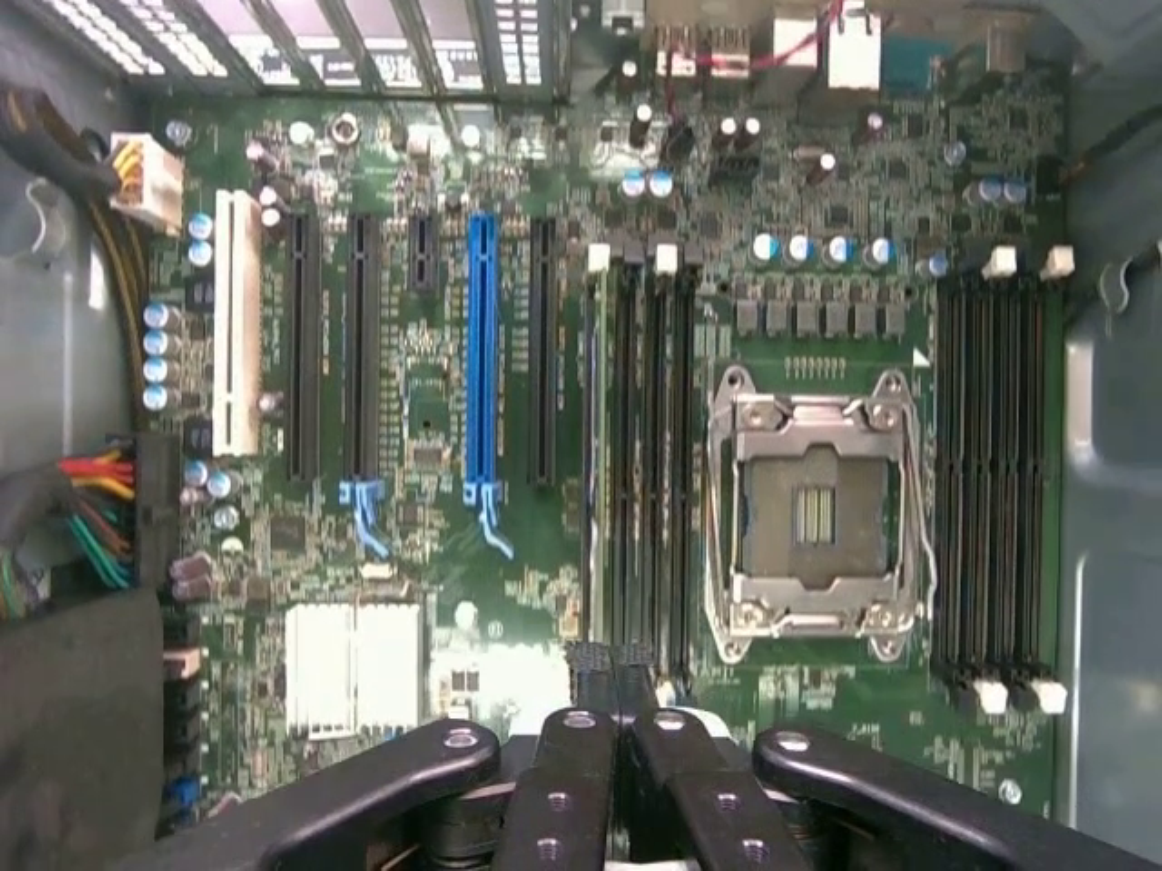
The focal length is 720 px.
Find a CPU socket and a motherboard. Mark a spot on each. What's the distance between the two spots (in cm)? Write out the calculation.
CPU socket: pixel (817, 536), depth ≈ 25.1 cm
Motherboard: pixel (663, 367), depth ≈ 24.9 cm
Offset across the image ≈ 8.0 cm
Depth offset = 25.1 − 24.9 = 0.2 cm
Total distance = √(offset across the image² + depth offset²) = √(8.0² + 0.2²) = 8.0 cm
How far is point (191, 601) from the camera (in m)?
0.246
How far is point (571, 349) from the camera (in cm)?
25.0
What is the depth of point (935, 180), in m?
0.254
